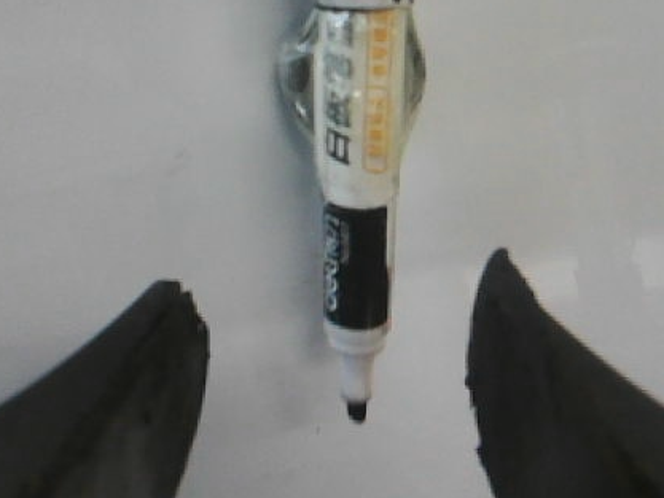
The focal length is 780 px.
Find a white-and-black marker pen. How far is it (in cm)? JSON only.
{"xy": [352, 75], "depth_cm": 14.1}
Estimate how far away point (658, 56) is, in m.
0.17
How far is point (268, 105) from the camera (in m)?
0.17
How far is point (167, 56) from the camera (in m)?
0.16
